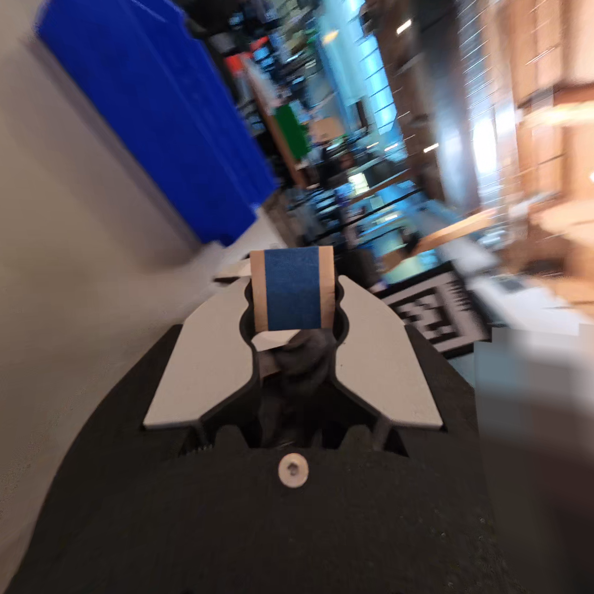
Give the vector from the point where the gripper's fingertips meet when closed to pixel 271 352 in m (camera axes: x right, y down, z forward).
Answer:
(-0.046, 0.113, 0.319)

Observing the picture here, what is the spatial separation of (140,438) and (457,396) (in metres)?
0.080

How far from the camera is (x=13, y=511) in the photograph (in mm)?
131

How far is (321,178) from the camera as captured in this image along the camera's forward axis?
3.575 metres

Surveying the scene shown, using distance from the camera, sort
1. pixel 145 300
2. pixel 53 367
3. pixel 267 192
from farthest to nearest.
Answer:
pixel 267 192, pixel 145 300, pixel 53 367

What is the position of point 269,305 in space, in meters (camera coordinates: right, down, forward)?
(-0.013, 0.004, 0.118)

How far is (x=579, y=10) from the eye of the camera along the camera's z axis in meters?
2.319

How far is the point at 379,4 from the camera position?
434.1cm

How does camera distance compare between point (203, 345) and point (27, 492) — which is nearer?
point (203, 345)

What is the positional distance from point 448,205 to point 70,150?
17.159 feet

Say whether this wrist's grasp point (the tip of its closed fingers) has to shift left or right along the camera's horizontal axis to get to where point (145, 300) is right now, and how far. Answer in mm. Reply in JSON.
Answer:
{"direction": "left", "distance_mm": 151}

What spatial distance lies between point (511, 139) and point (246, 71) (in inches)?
133.83

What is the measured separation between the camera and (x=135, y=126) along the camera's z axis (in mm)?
292

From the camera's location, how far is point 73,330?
0.610 feet

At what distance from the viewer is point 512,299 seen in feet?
12.182

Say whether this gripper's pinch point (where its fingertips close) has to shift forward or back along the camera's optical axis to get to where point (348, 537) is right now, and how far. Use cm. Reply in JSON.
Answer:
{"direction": "back", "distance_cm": 10.2}

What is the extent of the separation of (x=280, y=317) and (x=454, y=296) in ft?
2.321

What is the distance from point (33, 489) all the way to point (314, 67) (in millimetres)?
5748

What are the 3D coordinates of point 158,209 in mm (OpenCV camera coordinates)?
(-176, -112, 318)

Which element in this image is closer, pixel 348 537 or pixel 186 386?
pixel 348 537

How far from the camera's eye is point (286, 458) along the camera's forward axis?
0.167 ft

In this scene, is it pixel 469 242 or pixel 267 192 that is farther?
pixel 469 242

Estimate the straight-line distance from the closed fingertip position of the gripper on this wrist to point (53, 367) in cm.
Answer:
17.4

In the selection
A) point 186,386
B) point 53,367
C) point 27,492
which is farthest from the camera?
point 53,367

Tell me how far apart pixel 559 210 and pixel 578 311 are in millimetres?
1312

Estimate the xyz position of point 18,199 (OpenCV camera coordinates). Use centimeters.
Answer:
(-20.8, -7.3, 18.6)

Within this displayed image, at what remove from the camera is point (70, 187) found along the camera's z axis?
226 mm
